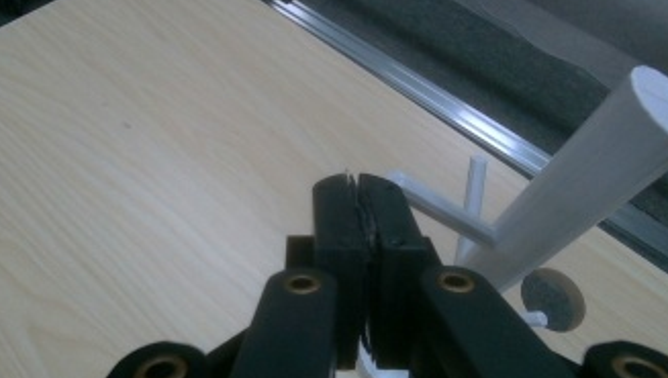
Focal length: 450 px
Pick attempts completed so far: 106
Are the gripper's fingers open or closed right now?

The gripper is closed.

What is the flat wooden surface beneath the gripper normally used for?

Working at or putting things on

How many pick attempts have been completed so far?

So far, 106 pick attempts have been completed.

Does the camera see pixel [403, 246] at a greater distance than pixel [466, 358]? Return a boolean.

True

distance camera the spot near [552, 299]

~34.5 cm.

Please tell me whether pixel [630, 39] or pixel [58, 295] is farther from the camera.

Pixel [630, 39].

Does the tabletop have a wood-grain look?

Yes, it does.

